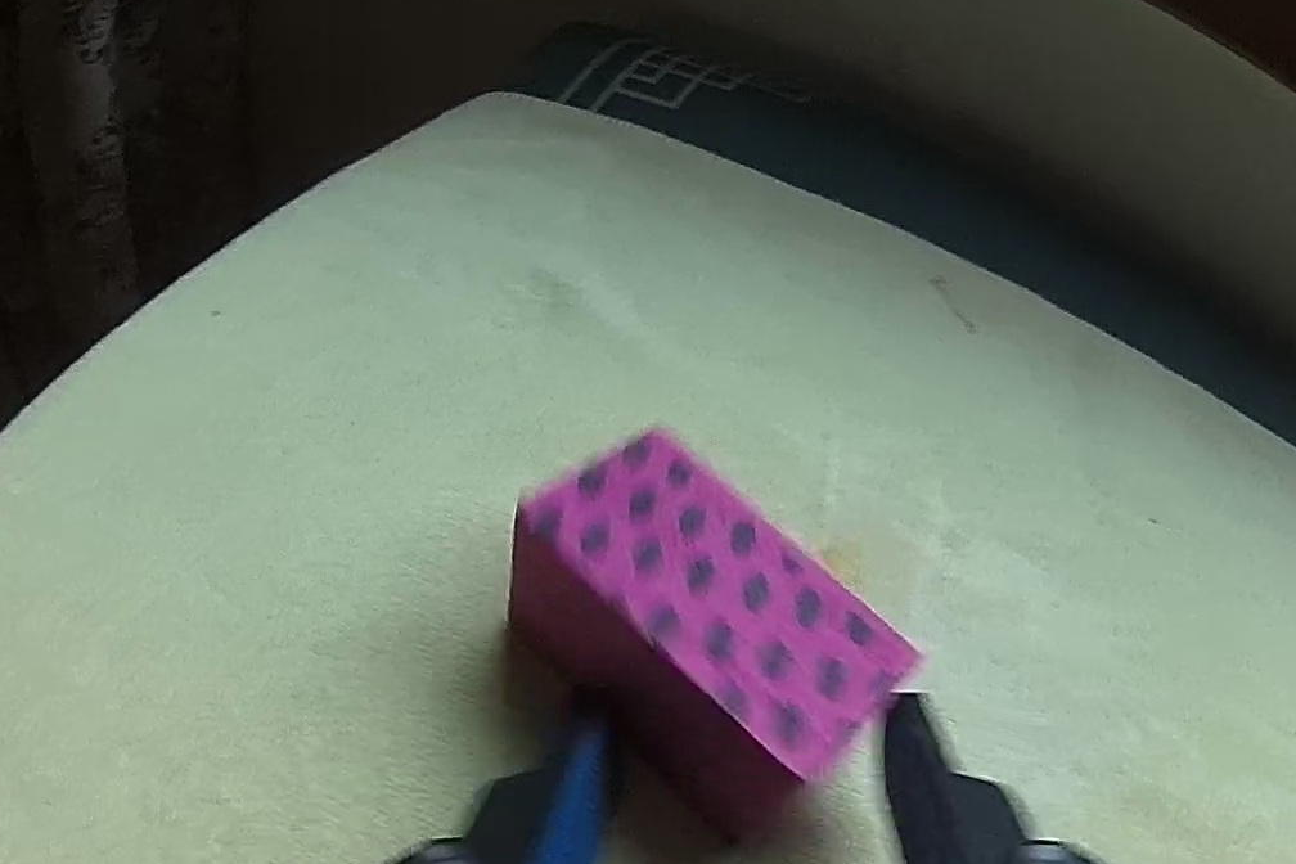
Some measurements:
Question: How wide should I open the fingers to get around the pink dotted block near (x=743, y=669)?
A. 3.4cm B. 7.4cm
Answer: A

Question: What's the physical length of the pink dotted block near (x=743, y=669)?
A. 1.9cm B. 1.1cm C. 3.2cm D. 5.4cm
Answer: D

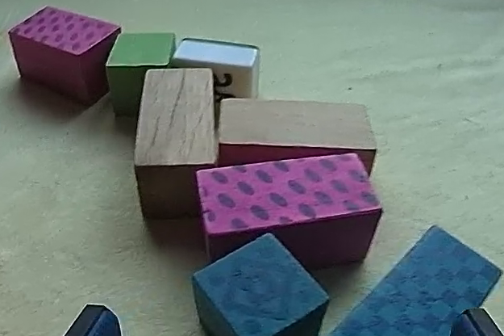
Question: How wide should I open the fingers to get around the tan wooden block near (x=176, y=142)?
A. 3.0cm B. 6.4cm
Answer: A

